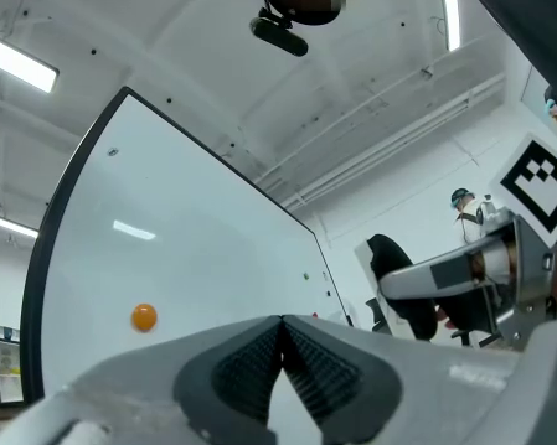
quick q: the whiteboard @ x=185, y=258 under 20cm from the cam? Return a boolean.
False

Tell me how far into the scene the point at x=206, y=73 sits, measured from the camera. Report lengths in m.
Somewhere near 1.808m.

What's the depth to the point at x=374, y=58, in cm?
The depth is 201.4cm.

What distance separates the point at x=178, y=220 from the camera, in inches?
The depth is 12.0in.

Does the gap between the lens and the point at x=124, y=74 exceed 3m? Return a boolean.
False

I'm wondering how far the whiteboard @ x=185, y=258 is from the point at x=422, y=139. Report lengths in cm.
Somewhere around 351.1cm.

